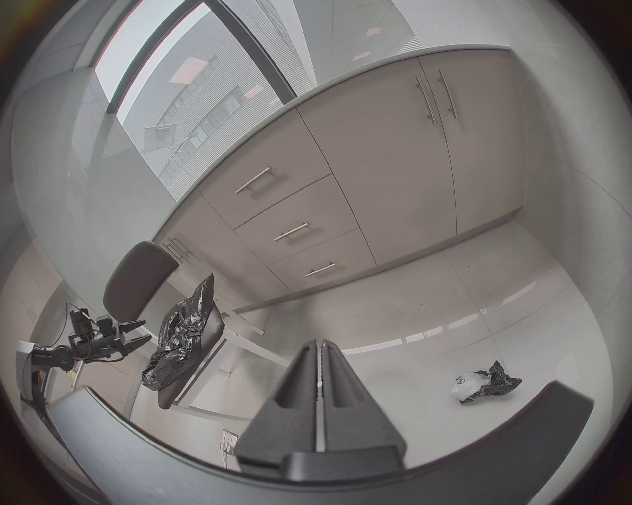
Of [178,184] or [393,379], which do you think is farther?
[178,184]

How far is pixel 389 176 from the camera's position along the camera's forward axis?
0.478 metres

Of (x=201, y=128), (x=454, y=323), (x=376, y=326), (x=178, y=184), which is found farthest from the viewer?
(x=178, y=184)

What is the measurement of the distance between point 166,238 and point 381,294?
42.96 inches

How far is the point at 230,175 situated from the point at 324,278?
0.581 meters

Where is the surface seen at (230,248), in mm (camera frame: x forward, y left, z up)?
(713, 382, 20)

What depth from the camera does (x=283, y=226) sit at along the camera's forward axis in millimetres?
624

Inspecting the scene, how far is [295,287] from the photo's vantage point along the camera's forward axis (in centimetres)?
86.1

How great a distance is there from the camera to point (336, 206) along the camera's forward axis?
0.561 metres

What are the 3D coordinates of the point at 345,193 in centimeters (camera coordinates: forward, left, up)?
(53.0, -9.4, 19.1)

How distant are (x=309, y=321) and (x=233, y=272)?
461 mm

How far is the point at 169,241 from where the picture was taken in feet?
2.299

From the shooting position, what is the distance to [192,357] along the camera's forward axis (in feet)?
1.144

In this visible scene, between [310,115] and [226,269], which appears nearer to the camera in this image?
[310,115]

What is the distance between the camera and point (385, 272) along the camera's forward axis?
0.814m

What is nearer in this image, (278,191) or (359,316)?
(278,191)

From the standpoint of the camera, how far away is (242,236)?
26.23 inches

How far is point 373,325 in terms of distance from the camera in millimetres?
654

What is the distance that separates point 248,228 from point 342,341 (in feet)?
1.988

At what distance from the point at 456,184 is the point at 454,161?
3.34 inches

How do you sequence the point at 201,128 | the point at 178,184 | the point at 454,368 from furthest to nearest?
the point at 178,184 > the point at 201,128 > the point at 454,368

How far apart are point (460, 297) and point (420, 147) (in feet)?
1.827

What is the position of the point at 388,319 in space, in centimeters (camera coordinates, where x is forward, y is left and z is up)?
(63.8, -29.8, -27.0)
